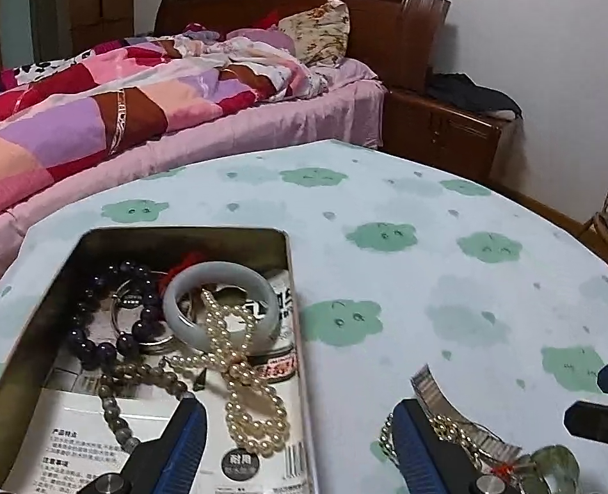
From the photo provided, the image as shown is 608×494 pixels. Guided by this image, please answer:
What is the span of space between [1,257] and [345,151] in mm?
664

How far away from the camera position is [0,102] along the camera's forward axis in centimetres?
81.1

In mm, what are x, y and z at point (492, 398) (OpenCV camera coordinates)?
(119, 91, 212)

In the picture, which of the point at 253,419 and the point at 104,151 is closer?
the point at 253,419

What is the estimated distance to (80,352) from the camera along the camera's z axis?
0.202 metres

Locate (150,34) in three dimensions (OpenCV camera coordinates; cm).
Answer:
(-117.9, -172.6, 262.1)

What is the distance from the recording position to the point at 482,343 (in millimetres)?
250

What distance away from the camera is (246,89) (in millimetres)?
1215

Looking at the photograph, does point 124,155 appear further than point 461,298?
Yes

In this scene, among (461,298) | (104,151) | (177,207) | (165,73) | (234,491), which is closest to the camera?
(234,491)

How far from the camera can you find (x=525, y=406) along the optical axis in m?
0.206

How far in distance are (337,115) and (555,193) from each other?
113.8 centimetres

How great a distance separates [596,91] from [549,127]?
0.314m

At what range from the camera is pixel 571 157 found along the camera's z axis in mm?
1523

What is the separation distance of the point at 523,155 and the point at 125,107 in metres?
1.705

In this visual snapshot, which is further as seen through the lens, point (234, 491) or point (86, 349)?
point (86, 349)

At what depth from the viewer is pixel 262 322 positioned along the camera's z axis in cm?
22.8

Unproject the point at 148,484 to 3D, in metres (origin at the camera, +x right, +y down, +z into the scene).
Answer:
(-0.033, 0.049, 0.068)

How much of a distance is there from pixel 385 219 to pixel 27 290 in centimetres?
32.1

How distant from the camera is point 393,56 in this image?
162.3 cm

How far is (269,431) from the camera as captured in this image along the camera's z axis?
0.598 feet

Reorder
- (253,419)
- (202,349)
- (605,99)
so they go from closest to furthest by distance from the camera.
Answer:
(253,419), (202,349), (605,99)

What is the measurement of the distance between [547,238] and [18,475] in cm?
48.3
